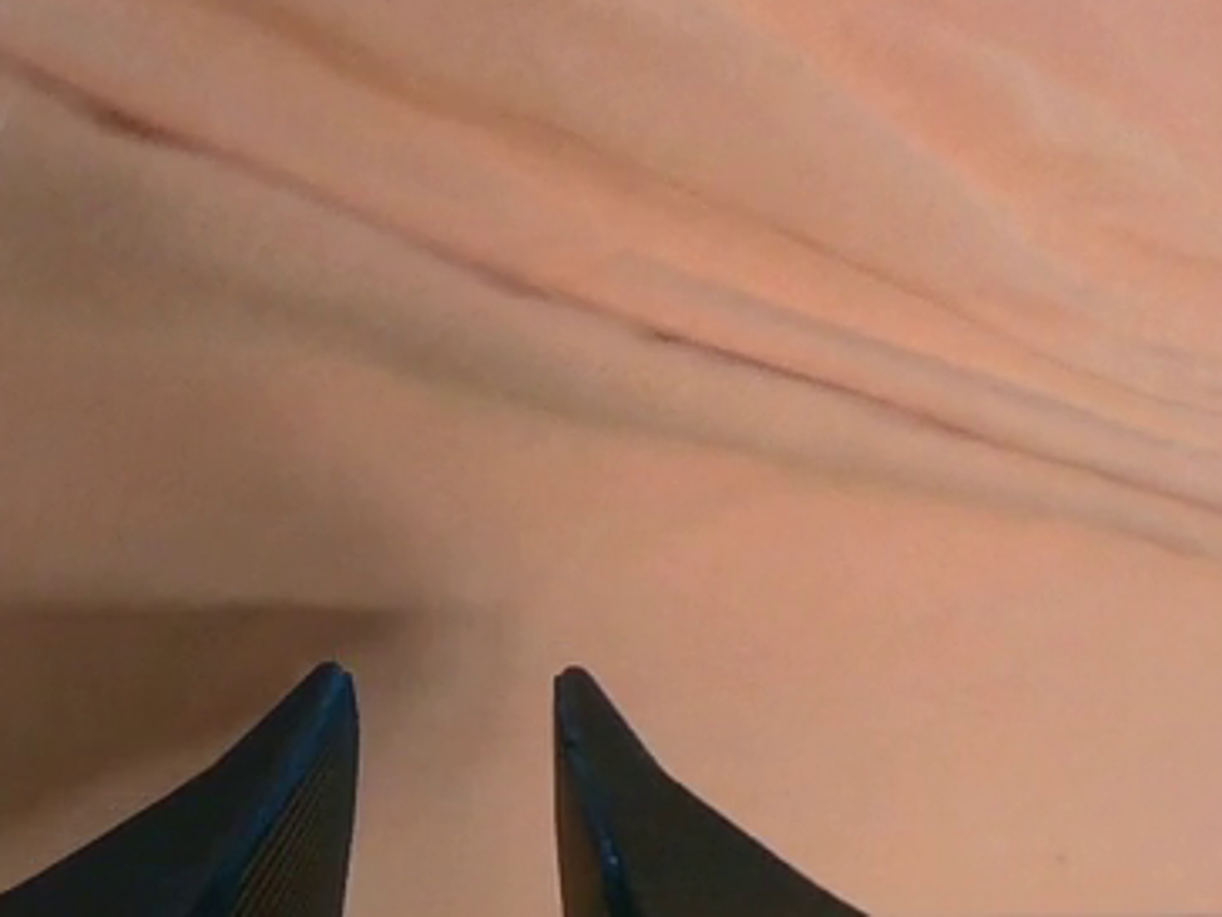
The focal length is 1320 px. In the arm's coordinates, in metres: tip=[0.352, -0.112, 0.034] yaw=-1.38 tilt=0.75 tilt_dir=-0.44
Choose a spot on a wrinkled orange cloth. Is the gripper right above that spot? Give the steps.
Wrinkled orange cloth: pixel (871, 230)
Where the gripper would land: (384, 646)
Error right in the image: about 0.071 m
Error up in the image: about 0.048 m
Image right, in the arm's axes = (cos(yaw), sin(yaw)) = (cos(-1.38), sin(-1.38)) = (0.190, -0.982)
Image up, in the arm's axes = (-sin(yaw), cos(yaw)) = (0.982, 0.190)
Move = error right * image right + error up * image up = 0.071 * (0.190, -0.982) + 0.048 * (0.982, 0.190) = (0.061, -0.061) m
Goal = tip + move = (0.352, -0.112) + (0.061, -0.061) = (0.413, -0.173) m
Distance to move = sqrt(0.061^2 + (-0.061)^2) = 0.086 m
Lined up (within 0.02 m)? 0.086 >= 0.02, so no
